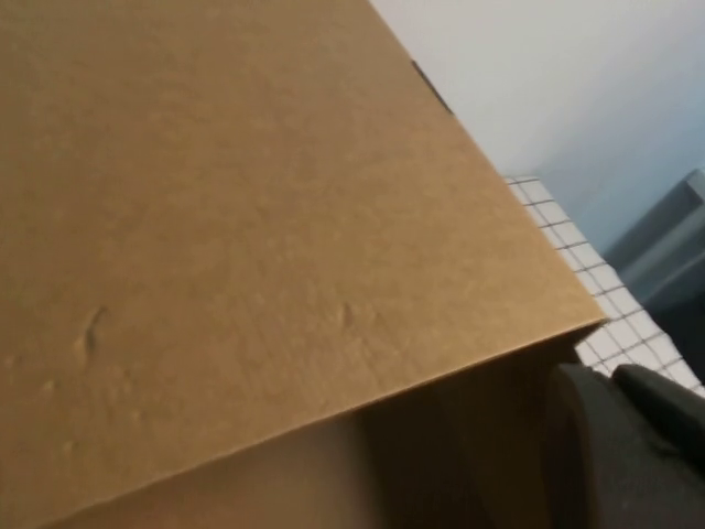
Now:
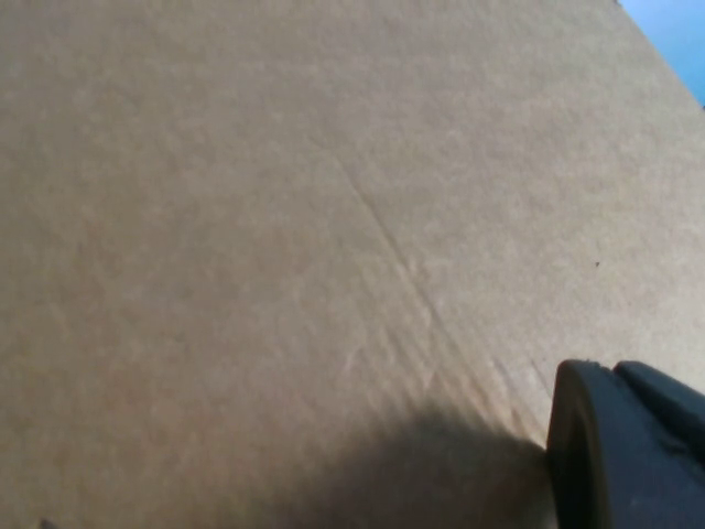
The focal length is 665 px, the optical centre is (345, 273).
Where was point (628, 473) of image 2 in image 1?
on the gripper
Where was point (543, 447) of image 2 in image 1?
on the gripper
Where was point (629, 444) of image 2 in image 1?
on the gripper
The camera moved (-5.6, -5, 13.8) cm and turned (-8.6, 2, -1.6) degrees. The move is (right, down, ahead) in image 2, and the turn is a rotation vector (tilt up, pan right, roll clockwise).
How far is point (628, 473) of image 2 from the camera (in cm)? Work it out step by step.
Match in image 1: it moves with the camera, so can't triangulate
Estimated depth ≈ 8.0 cm
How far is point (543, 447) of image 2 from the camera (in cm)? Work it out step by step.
Match in image 1: it moves with the camera, so can't triangulate
Estimated depth ≈ 12.3 cm
